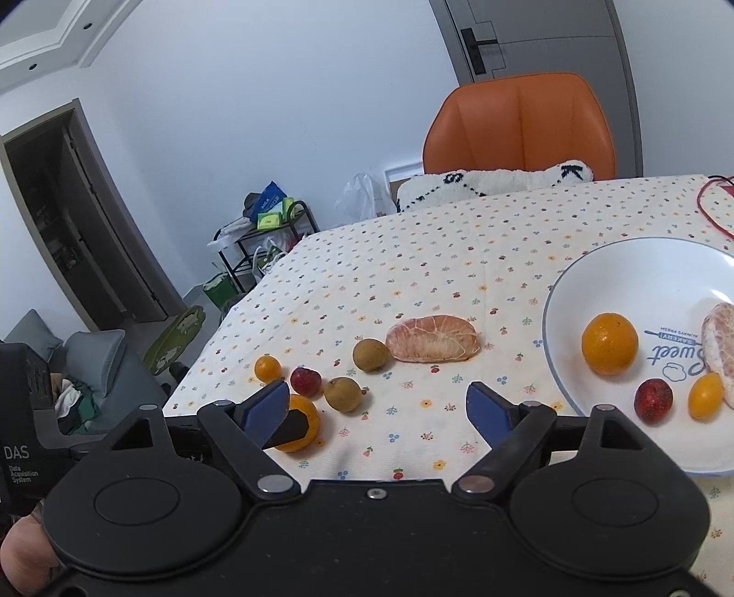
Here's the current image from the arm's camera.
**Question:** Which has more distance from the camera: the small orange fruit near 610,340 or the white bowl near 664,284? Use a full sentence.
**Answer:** Of the white bowl near 664,284 and the small orange fruit near 610,340, the more distant from the viewpoint is the white bowl.

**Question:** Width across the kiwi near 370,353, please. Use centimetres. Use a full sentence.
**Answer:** The width across the kiwi near 370,353 works out to 2.8 centimetres.

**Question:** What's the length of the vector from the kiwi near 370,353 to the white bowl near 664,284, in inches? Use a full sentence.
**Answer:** The Euclidean distance from the kiwi near 370,353 to the white bowl near 664,284 measures 9.7 inches.

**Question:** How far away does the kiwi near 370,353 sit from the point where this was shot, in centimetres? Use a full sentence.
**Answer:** The z-distance from the camera to the kiwi near 370,353 is 26.3 centimetres.

